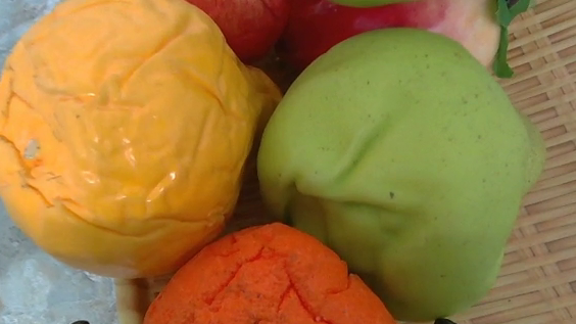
[request] The gripper's maximum opening is 3 cm. Is the yellow fruit at (117, 125) too wide to go between the fingers? Format: JSON
[reply] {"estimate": true}
[request] Would a person carrying the woven tray at (558, 219) over to the green fruit at (402, 177) have to move it toward the right or the left side of the photo? Format: JSON
[reply] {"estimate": "left"}
[request] Imagine someone sliding the woven tray at (558, 219) over to the yellow fruit at (117, 125). Right or left, in the image? Format: JSON
[reply] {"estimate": "left"}
[request] Which way does the green fruit at (402, 177) need to move relative to the camera to reach the woven tray at (558, 219), farther or closer? Format: JSON
[reply] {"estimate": "farther"}
[request] Say whether the yellow fruit at (117, 125) appears up or down from the woven tray at (558, 219) in the image. Format: JSON
[reply] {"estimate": "up"}
[request] Which way does the yellow fruit at (117, 125) need to move relative to the camera to reach the woven tray at (558, 219), farther or closer? Format: JSON
[reply] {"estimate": "farther"}
